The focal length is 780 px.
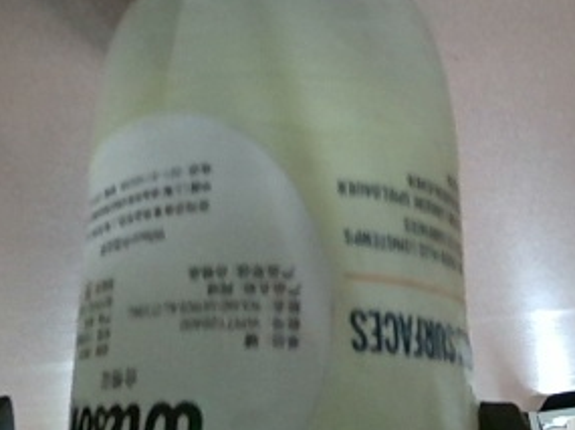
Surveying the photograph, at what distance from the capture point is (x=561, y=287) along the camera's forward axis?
0.472 m

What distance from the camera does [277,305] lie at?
0.404 feet

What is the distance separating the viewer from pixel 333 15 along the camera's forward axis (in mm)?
141

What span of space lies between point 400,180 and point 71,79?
3.67 inches

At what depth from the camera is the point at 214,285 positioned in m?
0.124

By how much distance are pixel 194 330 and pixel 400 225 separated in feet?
0.128

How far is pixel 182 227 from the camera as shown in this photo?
129mm

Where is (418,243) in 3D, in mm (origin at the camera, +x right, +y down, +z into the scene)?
(23, 5, 136)

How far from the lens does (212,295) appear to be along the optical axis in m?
0.124

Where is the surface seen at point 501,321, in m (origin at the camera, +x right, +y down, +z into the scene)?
(0.151, 0.075, 0.558)

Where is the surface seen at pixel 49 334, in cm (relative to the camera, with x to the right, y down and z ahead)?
(-12.9, 6.4, 43.0)

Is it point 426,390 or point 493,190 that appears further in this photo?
point 493,190

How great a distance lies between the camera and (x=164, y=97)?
0.452ft

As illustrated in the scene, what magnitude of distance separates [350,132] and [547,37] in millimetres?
86

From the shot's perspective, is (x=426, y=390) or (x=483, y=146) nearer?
(x=426, y=390)

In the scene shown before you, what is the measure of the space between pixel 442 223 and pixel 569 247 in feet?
0.877

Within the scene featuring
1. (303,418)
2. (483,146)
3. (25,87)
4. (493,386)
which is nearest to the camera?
(303,418)

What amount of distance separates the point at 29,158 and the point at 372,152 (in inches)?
5.04

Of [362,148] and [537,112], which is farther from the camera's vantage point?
[537,112]

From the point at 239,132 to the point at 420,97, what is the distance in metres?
0.038

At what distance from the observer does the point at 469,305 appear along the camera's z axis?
49.5cm

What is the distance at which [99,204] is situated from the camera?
0.143 meters

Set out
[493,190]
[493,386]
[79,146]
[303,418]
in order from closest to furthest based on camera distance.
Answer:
[303,418], [79,146], [493,190], [493,386]
